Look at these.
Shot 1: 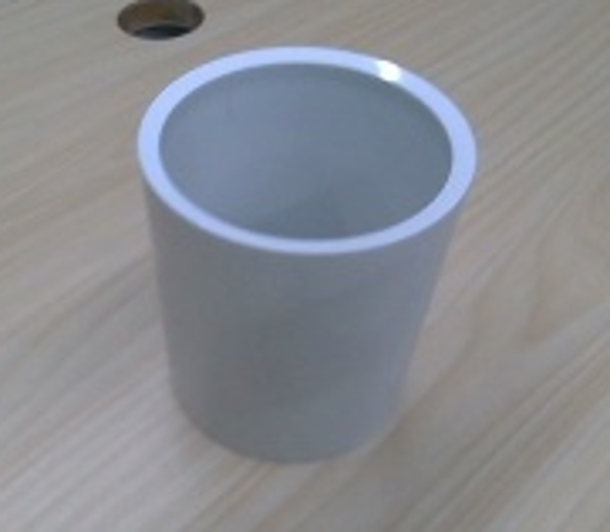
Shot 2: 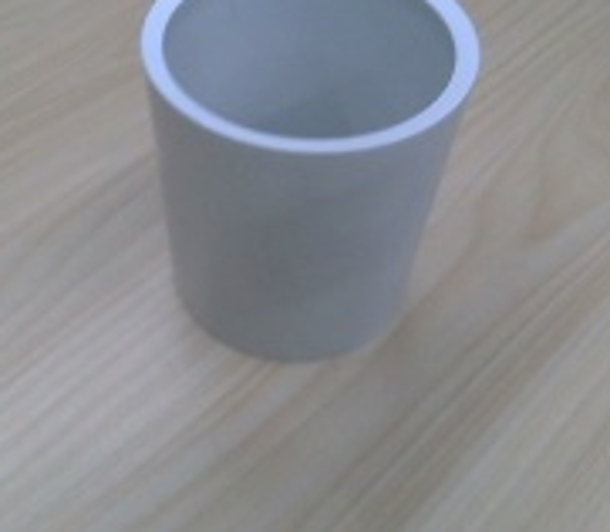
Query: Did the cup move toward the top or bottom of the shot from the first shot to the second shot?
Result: Top.
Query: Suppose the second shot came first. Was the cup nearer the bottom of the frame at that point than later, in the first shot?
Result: No.
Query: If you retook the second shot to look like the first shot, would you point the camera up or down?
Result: Up.
